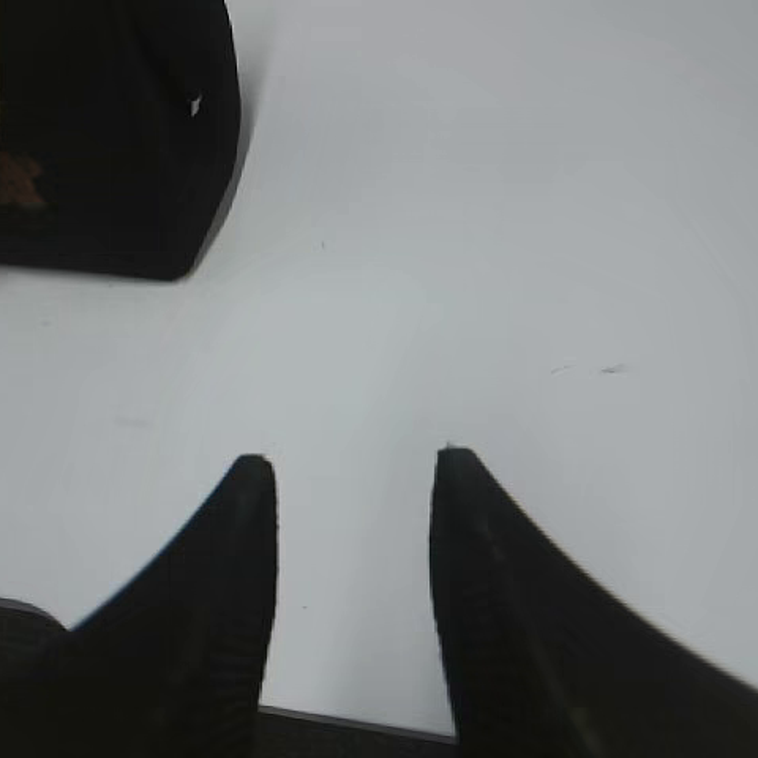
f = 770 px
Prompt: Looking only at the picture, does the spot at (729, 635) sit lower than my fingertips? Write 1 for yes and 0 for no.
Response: 1.

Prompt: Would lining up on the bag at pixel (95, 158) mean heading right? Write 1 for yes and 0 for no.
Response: 0

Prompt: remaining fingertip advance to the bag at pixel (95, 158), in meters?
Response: 0.286 meters ahead.

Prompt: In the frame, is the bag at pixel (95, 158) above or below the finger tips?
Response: In the frame, the bag at pixel (95, 158) is above the finger tips.

